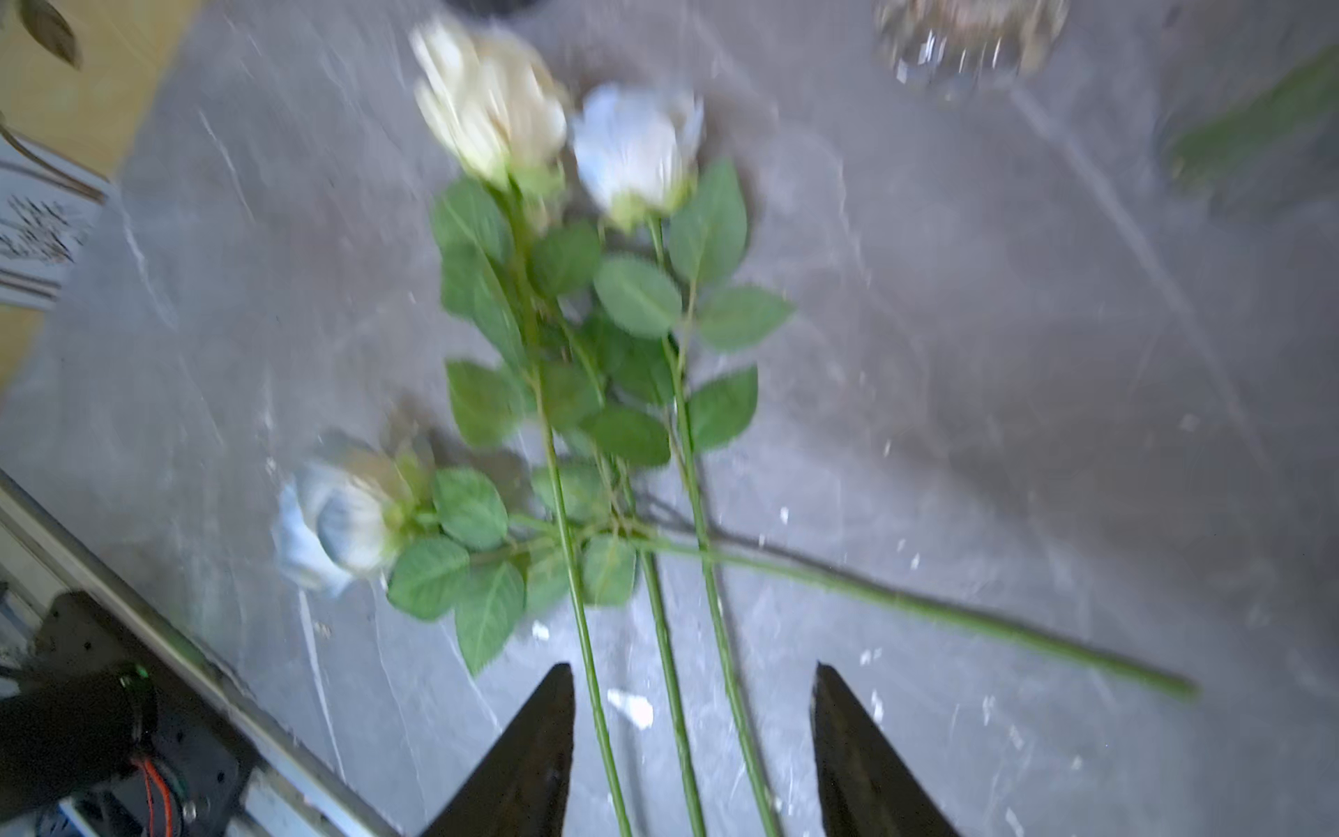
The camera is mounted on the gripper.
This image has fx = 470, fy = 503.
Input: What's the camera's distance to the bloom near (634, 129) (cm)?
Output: 22.2cm.
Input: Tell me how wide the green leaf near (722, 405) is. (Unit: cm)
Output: 3.8cm.
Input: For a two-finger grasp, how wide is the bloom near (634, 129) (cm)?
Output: 5.9cm.
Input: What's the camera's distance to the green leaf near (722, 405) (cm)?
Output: 25.4cm.
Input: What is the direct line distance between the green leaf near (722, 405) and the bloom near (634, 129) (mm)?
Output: 132mm.
